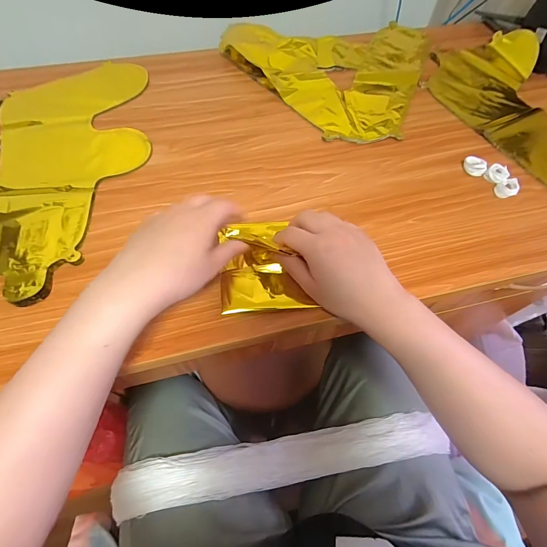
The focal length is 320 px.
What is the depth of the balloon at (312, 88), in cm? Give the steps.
Opposite edges: (219, 48), (427, 48)
Actual span ≈ 36.8 cm
Apparent span = 427 - 219 = 208 px
Distance = focal length × actual span / apparent span = 320 × 36.8 / 208 = 56.6 cm
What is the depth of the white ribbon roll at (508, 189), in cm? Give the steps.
Opposite edges: (494, 193), (519, 185)
Actual span ≈ 3.5 cm
Apparent span = √((519 - 494)² + (193 - 185)²) = 26 px
Distance = focal length × actual span / apparent span = 320 × 3.5 / 26 = 43.1 cm
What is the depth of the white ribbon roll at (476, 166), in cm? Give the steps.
Opposite edges: (462, 166), (487, 166)
Actual span ≈ 3.4 cm
Apparent span = 487 - 462 = 25 px
Distance = focal length × actual span / apparent span = 320 × 3.4 / 25 = 43.5 cm
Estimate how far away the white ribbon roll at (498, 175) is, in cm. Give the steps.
Opposite edges: (484, 175), (510, 175)
Actual span ≈ 3.5 cm
Apparent span = 510 - 484 = 26 px
Distance = focal length × actual span / apparent span = 320 × 3.5 / 26 = 43.1 cm
